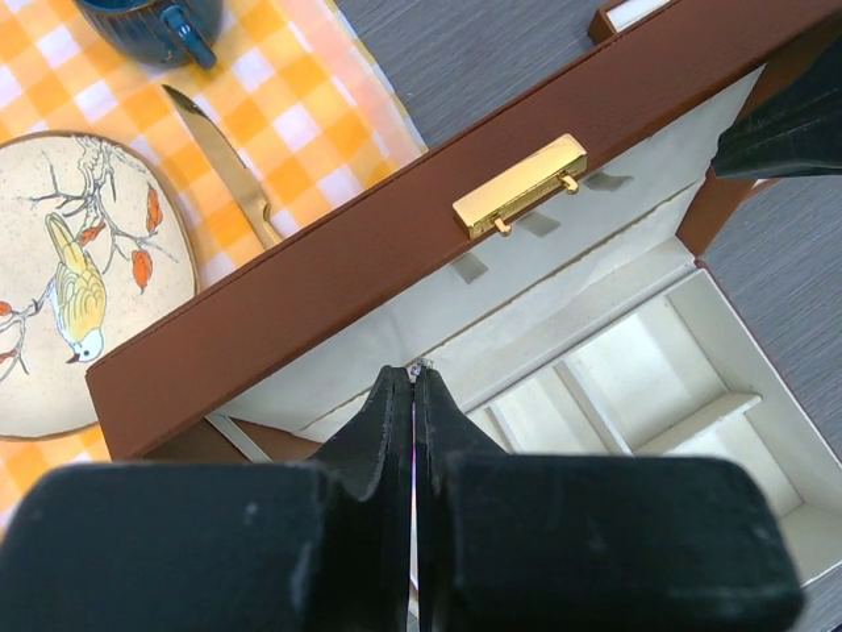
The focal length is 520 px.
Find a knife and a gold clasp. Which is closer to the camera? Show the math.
Knife: at (224, 145), depth: about 35.4 cm
Gold clasp: at (520, 187), depth: about 11.6 cm
Compare the depths: 11.6 < 35.4
Closer: gold clasp
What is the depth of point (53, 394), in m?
0.335
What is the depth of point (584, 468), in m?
0.035
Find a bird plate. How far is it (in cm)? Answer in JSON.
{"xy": [79, 275], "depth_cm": 34.2}
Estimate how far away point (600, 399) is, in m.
0.328
